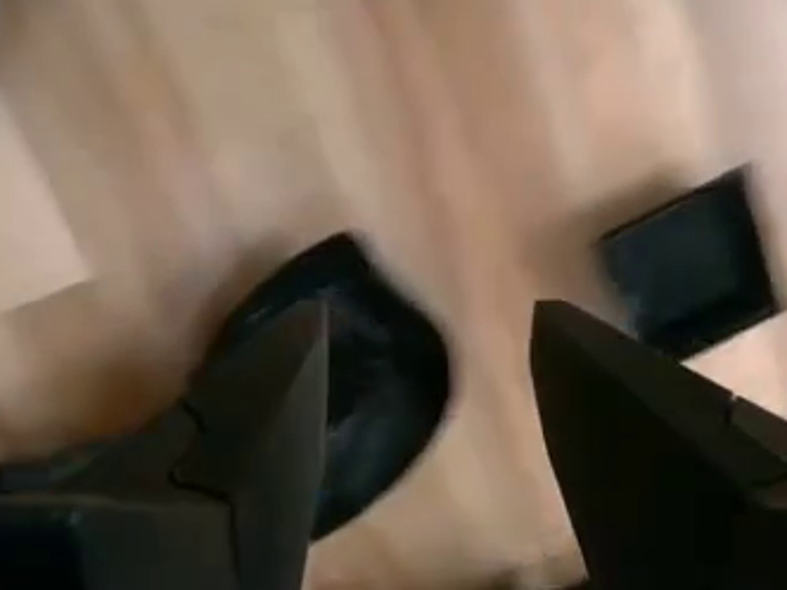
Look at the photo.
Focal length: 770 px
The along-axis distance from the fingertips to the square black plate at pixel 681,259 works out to 15.3 centimetres.
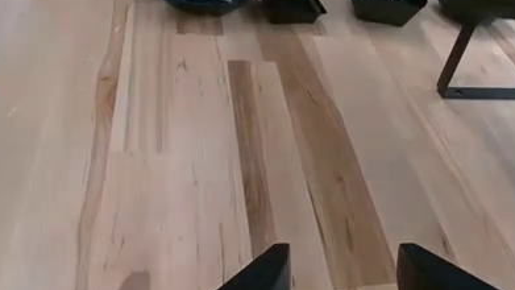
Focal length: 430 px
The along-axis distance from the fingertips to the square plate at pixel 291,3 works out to 38.6 centimetres.
